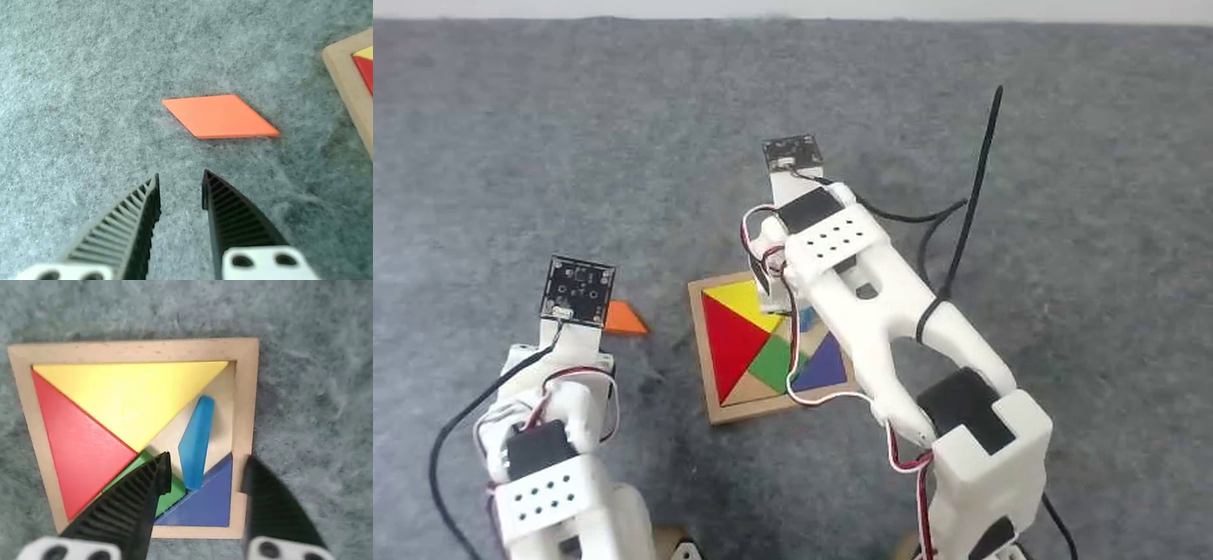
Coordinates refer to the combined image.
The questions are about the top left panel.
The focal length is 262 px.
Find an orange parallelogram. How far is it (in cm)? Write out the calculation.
Pixel: (220, 116)
Edges: (219, 95), (221, 138)
Size in pixels = √((221 − 219)² + (138 − 95)²) = 43 px
Physical size ≈ 2.5 cm
Distance from the camera = focal length × physical size ÷ size in pixels = 262 × 2.5 ÷ 43 = 15.2 cm
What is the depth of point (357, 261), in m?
0.124
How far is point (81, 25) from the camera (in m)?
0.210
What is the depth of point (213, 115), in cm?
15.1
